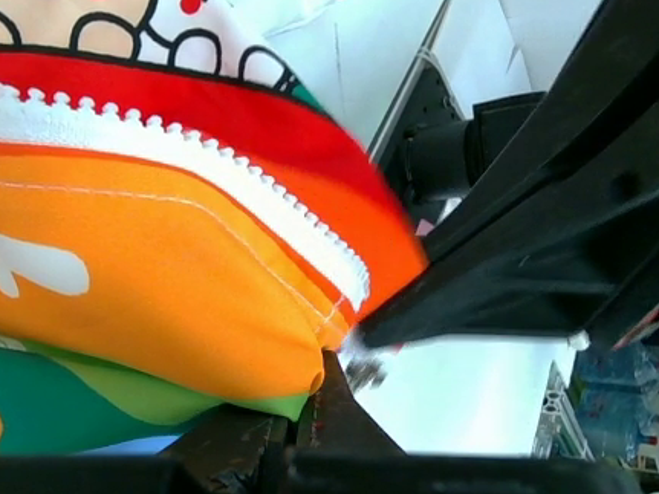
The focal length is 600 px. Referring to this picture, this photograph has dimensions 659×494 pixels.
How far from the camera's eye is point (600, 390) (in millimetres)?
4016

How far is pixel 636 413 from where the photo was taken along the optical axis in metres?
3.815

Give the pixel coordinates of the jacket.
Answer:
(116, 271)

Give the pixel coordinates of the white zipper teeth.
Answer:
(223,172)

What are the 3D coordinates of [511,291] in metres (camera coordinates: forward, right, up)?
(0.186, 0.056, -0.014)

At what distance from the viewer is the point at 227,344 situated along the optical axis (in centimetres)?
10.0

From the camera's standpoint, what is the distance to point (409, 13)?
550 millimetres

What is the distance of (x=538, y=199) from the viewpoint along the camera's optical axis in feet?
0.532

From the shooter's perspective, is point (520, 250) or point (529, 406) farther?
point (529, 406)

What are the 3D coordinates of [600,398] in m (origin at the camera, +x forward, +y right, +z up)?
(3.988, 1.835, -1.026)

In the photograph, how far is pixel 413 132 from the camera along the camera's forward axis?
0.519 metres

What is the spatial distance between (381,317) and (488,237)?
0.037 m

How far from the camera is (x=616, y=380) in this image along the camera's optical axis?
396.6 cm

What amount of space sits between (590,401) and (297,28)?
4.191 m

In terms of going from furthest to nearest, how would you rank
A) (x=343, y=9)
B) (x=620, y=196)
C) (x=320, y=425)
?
(x=343, y=9), (x=620, y=196), (x=320, y=425)

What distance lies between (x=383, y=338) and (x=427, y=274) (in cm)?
2.3

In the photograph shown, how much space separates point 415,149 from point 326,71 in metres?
0.106

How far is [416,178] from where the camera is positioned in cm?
50.9

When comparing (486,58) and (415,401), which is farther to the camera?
(486,58)
